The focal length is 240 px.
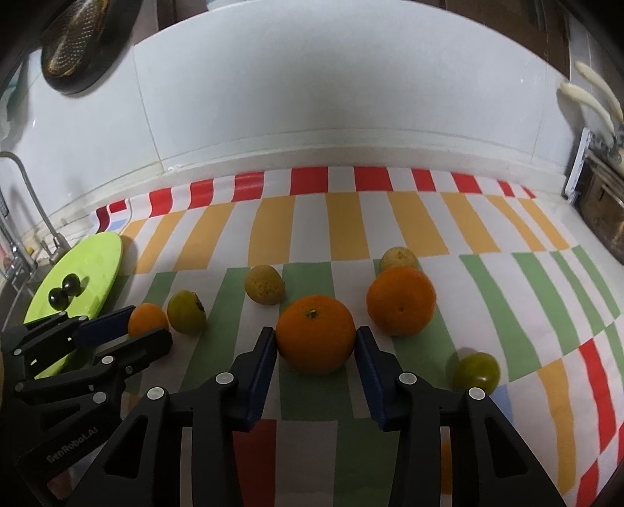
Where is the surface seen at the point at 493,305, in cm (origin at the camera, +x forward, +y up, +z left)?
(14.4, -2.8, -13.4)

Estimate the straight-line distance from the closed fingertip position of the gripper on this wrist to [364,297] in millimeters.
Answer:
47

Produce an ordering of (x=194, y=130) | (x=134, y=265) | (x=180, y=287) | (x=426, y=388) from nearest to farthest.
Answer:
(x=426, y=388) < (x=180, y=287) < (x=134, y=265) < (x=194, y=130)

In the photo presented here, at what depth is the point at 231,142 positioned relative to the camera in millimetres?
257

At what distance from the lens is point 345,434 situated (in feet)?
0.329

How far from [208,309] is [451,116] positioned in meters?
0.350

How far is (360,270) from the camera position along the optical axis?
0.177 meters

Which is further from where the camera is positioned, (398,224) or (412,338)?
(398,224)

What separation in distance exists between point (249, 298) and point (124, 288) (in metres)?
0.141

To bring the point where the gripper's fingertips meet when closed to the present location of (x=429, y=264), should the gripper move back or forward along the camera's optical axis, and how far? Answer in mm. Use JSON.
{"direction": "forward", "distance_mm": 47}

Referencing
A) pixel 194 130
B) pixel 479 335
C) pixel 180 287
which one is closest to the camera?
pixel 479 335

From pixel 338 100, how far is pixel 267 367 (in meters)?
0.274

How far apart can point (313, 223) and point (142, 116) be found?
275 mm

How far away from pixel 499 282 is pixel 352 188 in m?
0.184

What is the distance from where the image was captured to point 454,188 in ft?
0.840

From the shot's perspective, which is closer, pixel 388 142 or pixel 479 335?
pixel 479 335

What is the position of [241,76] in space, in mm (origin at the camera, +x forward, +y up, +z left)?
(196, 216, 84)

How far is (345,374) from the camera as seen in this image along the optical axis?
0.124 metres

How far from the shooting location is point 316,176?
0.883 ft

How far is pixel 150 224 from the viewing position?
256 mm

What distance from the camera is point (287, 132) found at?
255 mm

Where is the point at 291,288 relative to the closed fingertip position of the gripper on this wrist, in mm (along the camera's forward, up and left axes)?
(40, 23, 18)

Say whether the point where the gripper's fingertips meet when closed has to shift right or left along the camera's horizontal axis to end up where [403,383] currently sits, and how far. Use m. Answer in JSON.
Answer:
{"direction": "right", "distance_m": 0.028}

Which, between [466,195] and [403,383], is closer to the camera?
[403,383]

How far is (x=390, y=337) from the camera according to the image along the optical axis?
0.138 meters

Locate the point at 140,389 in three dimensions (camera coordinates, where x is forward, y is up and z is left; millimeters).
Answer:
(115, -81, 118)

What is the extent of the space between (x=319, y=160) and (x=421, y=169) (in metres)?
0.131
